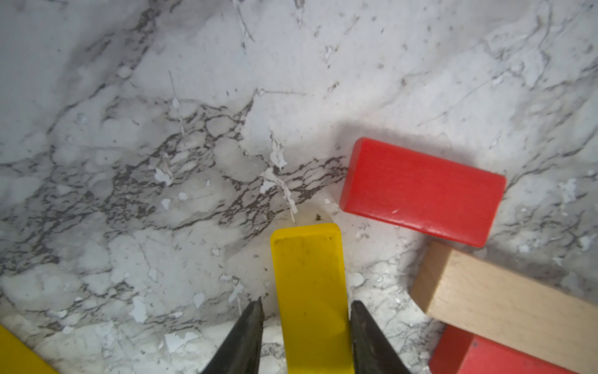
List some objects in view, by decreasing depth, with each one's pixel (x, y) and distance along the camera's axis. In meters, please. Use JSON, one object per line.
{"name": "wooden block", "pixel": [461, 290], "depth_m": 0.089}
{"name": "red block", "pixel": [435, 196], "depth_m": 0.086}

